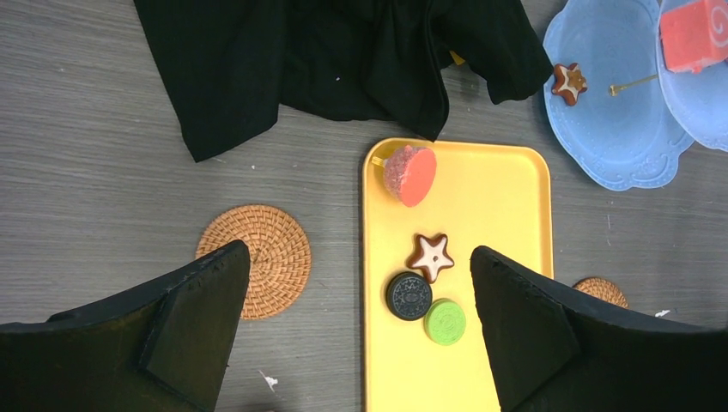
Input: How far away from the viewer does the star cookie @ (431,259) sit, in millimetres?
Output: Around 362 millimetres
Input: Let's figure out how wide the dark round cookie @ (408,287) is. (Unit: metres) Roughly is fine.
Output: Around 0.05 metres
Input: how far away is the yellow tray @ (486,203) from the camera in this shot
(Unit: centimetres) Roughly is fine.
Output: Around 40 centimetres
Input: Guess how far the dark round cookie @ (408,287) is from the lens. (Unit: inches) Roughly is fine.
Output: Around 14 inches
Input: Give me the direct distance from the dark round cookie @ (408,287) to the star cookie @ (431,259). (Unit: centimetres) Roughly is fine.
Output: Around 4 centimetres
